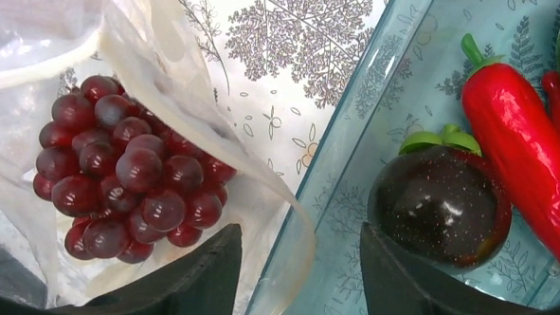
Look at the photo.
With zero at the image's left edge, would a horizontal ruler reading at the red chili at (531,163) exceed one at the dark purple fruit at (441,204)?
yes

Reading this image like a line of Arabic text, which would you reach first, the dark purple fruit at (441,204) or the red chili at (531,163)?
the red chili

